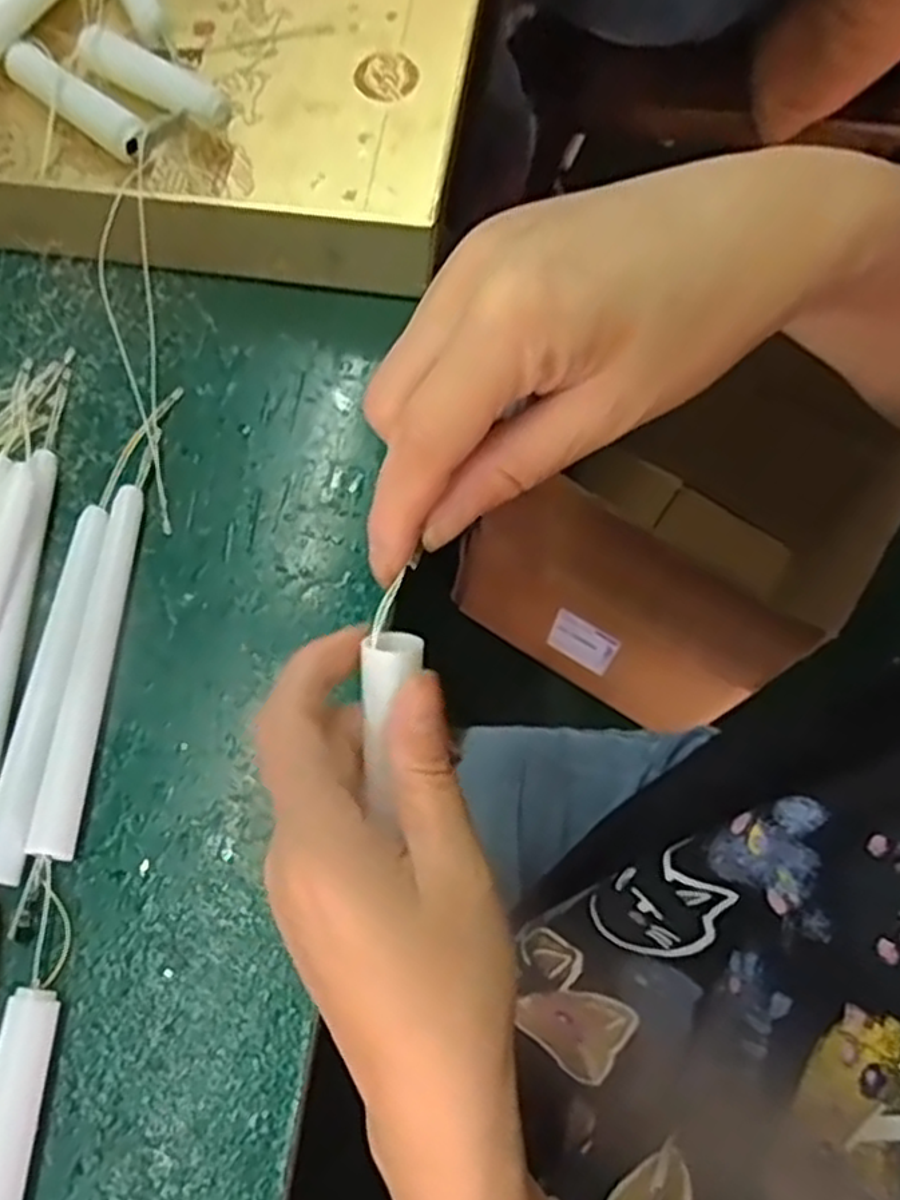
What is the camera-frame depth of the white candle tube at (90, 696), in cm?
33.9
